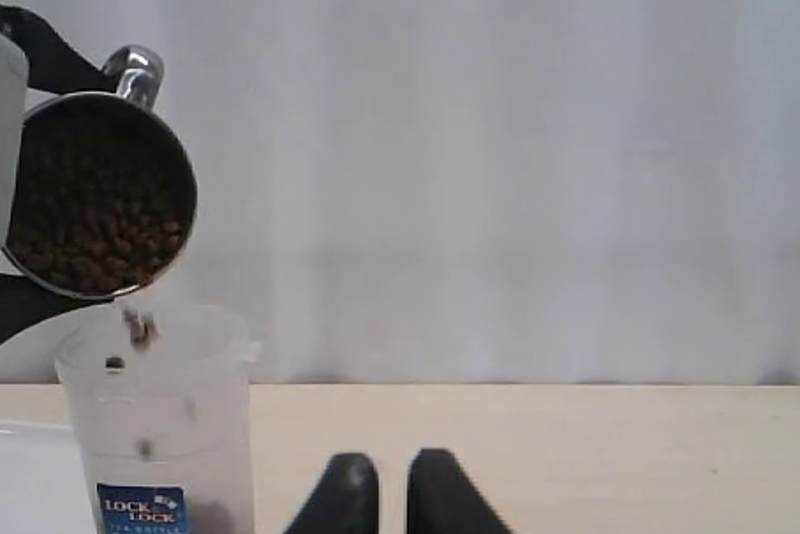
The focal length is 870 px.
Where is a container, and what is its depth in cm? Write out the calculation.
Location: (159, 402)
Edges: (88, 491), (250, 454)
Span in pixels = √((250 − 88)² + (491 − 454)²) = 166 px
Physical span ≈ 7.0 cm
Depth = focal length × physical span / span in pixels = 870 × 7.0 / 166 = 36.7 cm
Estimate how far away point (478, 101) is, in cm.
64.6
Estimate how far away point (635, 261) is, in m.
0.692
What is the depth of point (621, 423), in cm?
67.1
